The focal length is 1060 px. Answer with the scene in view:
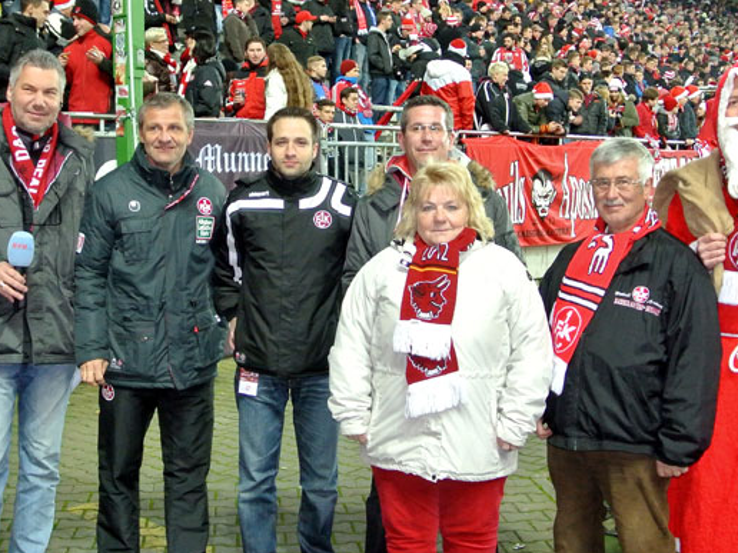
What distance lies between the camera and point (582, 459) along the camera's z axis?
3.93 m

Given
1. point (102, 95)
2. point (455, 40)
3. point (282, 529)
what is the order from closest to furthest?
point (282, 529) → point (102, 95) → point (455, 40)

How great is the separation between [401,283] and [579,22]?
26447 millimetres

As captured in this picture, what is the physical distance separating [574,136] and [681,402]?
12498 millimetres

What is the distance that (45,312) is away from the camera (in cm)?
419

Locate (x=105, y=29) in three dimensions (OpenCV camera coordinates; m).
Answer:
(-2.51, -2.35, 10.10)

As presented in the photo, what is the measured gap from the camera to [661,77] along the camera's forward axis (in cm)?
2699

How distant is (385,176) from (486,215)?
513 millimetres

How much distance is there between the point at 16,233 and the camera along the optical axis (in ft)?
13.2

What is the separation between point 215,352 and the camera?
14.7 feet

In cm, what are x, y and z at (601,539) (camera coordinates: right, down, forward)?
(89, 101, 405)

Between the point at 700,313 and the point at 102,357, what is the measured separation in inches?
89.9

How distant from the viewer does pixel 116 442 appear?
4319mm

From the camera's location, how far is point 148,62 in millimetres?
10098

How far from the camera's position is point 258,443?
175 inches

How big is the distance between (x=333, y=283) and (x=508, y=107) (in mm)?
10348

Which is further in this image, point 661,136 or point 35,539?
point 661,136

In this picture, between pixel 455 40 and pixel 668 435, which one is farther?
pixel 455 40

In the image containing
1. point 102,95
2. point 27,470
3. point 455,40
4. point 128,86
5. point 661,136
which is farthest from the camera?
point 661,136

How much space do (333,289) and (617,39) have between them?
26275 millimetres

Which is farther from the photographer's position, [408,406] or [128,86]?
[128,86]

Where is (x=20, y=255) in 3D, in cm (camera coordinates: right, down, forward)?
(-133, -8, 403)

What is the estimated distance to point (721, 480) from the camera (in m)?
3.81
